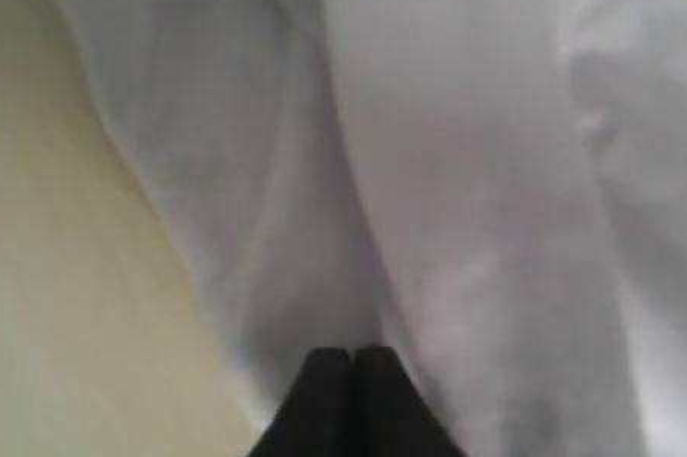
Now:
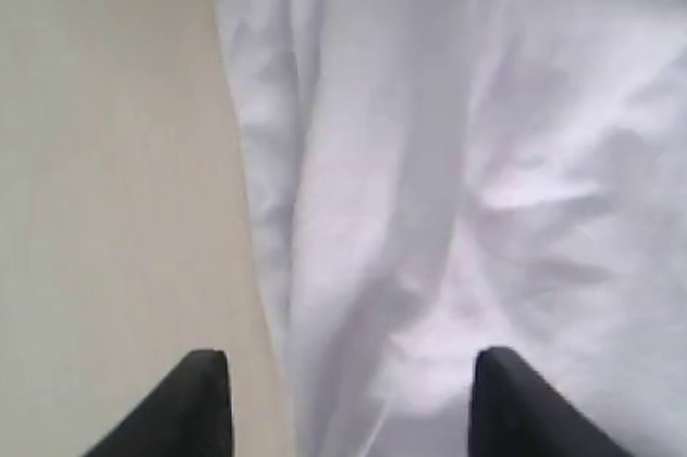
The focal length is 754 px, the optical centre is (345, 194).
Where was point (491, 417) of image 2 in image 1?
on the gripper
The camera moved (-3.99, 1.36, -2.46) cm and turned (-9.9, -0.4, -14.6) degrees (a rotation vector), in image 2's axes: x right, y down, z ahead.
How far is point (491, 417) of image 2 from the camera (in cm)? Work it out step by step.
Same point in image 1: it moves with the camera, so can't triangulate
Estimated depth ≈ 10.5 cm
